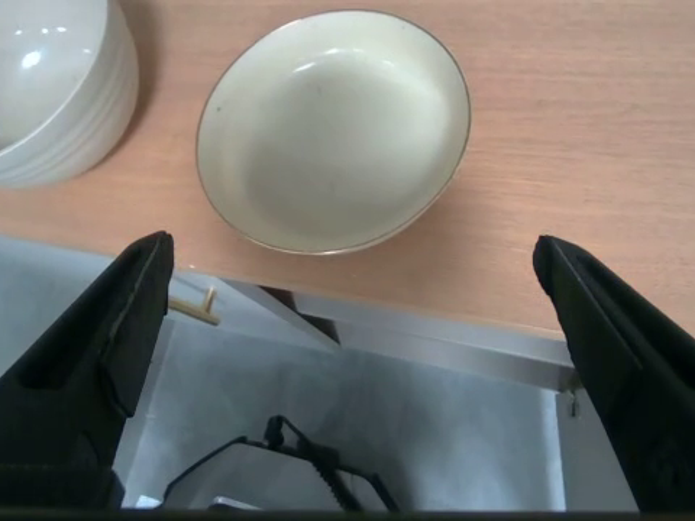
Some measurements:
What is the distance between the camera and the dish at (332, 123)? around 28.1 cm
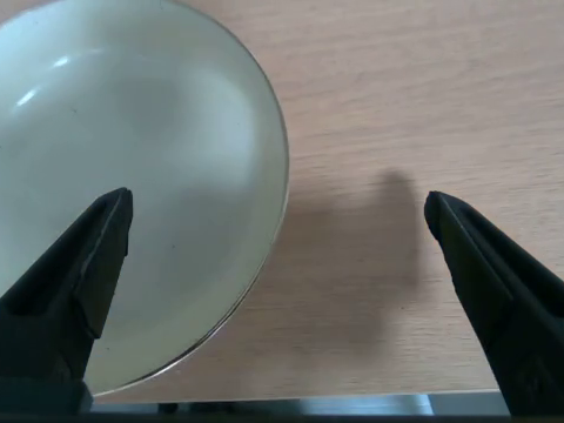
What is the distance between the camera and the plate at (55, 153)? around 16.6 cm
